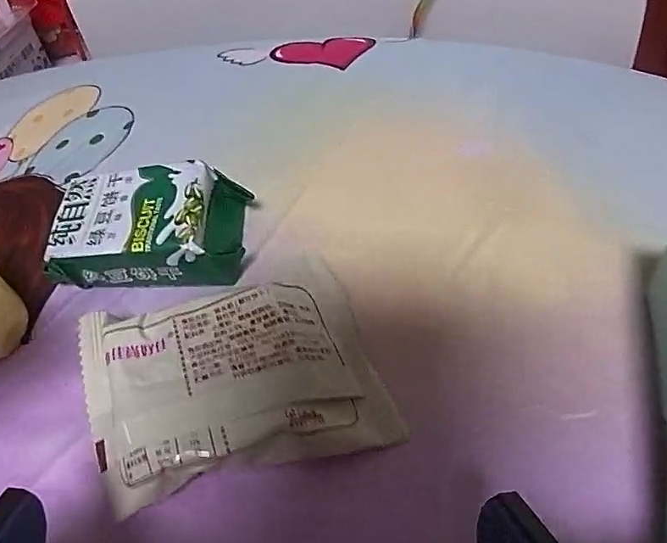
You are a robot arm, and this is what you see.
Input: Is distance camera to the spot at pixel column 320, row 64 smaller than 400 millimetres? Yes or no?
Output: yes
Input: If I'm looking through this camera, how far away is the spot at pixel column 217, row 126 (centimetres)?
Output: About 23.6 centimetres from the camera.
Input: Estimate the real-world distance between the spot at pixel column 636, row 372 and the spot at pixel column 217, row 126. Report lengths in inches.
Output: Best guess: 7.9 inches.
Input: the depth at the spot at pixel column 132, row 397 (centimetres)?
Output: Roughly 13.1 centimetres from the viewpoint.
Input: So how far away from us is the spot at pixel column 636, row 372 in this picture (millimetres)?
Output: Roughly 146 millimetres.
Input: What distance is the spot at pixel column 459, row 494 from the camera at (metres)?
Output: 0.127 metres or so.
